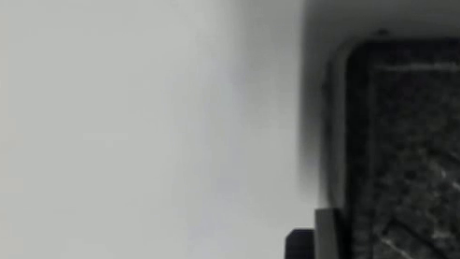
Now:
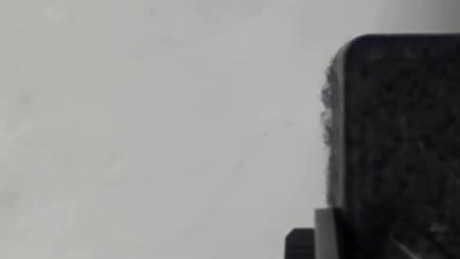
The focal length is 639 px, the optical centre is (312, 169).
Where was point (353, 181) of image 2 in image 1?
moved
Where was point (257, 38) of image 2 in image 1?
out of view
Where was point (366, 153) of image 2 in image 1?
moved
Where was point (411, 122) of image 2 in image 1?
moved
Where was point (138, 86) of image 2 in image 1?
out of view
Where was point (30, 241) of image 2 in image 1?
out of view
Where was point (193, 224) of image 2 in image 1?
out of view
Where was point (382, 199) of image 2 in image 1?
moved
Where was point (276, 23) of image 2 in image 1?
out of view
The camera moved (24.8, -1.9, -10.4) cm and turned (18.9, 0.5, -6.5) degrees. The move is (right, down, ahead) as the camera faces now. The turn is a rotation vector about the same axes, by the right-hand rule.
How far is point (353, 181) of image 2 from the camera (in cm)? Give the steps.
In image 1: it moved, so can't triangulate
Depth by eye: about 15.5 cm
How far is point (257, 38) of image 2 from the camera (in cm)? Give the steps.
In image 1: out of view, so can't triangulate
Depth by eye: about 27.9 cm
